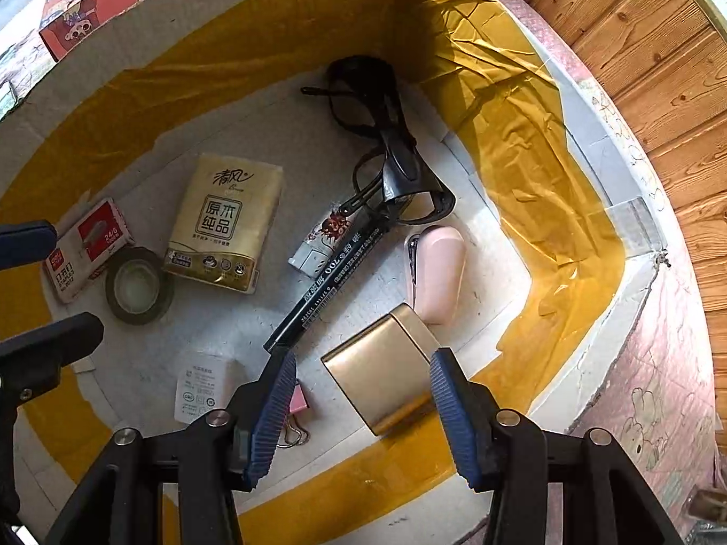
In the real world, how wide is the small gold box at [381, 366]? I need it in millimetres. Roughly 49 mm.
distance camera the small gold box at [381, 366]
I need it in millimetres. I'd estimate 146 mm.
